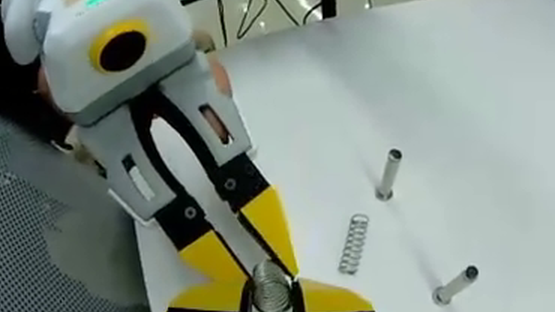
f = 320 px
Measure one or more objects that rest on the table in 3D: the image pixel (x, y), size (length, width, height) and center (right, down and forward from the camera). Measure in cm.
- metal pin: [384, 191]; [1.4, 1.3, 5.7]; [9.7, 1.9, 26.6] cm

